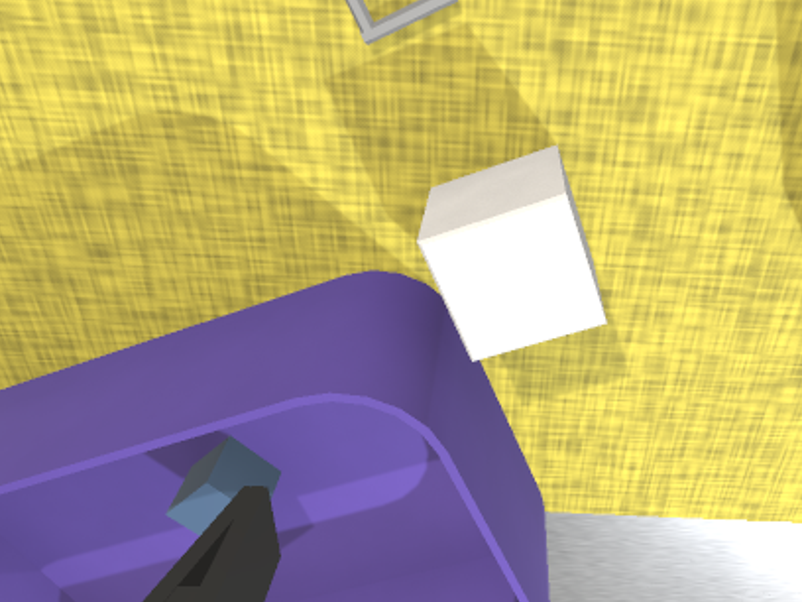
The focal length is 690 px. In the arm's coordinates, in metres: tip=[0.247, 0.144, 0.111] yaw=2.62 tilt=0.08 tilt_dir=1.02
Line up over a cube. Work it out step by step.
Cube: at (512, 256)
Spot straight below the gripper: (532, 270)
Error right in the image ≈ -0.006 m
Error up in the image ≈ 0.005 m
Image right, in the arm's axes = (cos(yaw), sin(yaw)) = (cos(2.62), sin(2.62)) = (-0.867, 0.498)
Image up, in the arm's axes = (-sin(yaw), cos(yaw)) = (-0.498, -0.867)
Move = error right · image right + error up · image up = -0.006 · (-0.867, 0.498) + 0.005 · (-0.498, -0.867) = (0.003, -0.007) m
Goal = tip + move = (0.247, 0.144) + (0.003, -0.007) = (0.250, 0.137) m
Length of the move = √(0.003² + (-0.007)²) = 0.008 m
Lined up already (within 0.02 m)? 0.008 < 0.02, so yes
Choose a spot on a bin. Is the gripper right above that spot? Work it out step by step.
Bin: at (344, 506)
Spot straight below the gripper: (532, 270)
Error right in the image ≈ -0.081 m
Error up in the image ≈ -0.152 m
Image right, in the arm's axes = (cos(yaw), sin(yaw)) = (cos(2.62), sin(2.62)) = (-0.867, 0.498)
Image up, in the arm's axes = (-sin(yaw), cos(yaw)) = (-0.498, -0.867)
Move = error right · image right + error up · image up = -0.081 · (-0.867, 0.498) + (-0.152) · (-0.498, -0.867) = (0.146, 0.091) m
Goal = tip + move = (0.247, 0.144) + (0.146, 0.091) = (0.393, 0.235) m
Length of the move = √(0.146² + 0.091²) = 0.172 m
Lined up (within 0.02 m)? 0.172 ≥ 0.02, so no
